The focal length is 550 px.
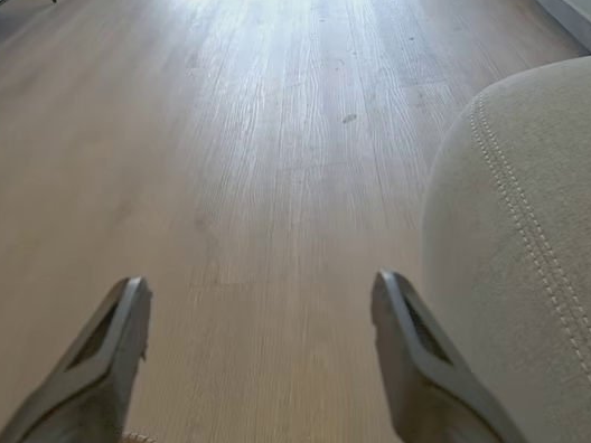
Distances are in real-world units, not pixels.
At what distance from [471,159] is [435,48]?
39.70 inches

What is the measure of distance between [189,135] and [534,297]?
0.964 m

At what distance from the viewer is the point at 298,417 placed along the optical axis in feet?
2.022

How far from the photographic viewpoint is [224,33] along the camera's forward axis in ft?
5.394

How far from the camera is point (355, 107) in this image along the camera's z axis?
1152 mm

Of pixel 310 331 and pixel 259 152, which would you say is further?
pixel 259 152

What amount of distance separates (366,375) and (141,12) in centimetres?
172.4

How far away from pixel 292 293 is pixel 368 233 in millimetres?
160

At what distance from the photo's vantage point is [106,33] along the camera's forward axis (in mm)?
1834

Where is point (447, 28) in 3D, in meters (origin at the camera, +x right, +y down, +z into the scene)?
(0.380, -0.485, 1.404)

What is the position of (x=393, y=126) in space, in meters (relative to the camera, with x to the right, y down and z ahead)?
(0.187, -0.181, 1.072)

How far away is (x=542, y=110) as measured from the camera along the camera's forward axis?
0.378m

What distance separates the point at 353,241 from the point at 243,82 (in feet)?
2.172

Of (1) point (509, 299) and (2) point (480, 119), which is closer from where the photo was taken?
(1) point (509, 299)

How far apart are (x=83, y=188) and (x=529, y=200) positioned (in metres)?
0.916

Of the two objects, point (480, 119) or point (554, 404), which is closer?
point (554, 404)

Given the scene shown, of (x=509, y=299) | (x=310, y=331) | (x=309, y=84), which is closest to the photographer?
(x=509, y=299)

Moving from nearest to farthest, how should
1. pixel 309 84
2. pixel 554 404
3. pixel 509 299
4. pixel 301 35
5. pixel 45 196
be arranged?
pixel 554 404 < pixel 509 299 < pixel 45 196 < pixel 309 84 < pixel 301 35

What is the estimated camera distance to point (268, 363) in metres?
0.680

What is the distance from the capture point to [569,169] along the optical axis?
325 mm

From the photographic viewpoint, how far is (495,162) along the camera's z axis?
1.221 feet

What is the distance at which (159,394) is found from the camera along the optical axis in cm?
66.1

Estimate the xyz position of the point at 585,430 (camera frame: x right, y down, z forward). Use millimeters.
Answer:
(115, 83, 231)
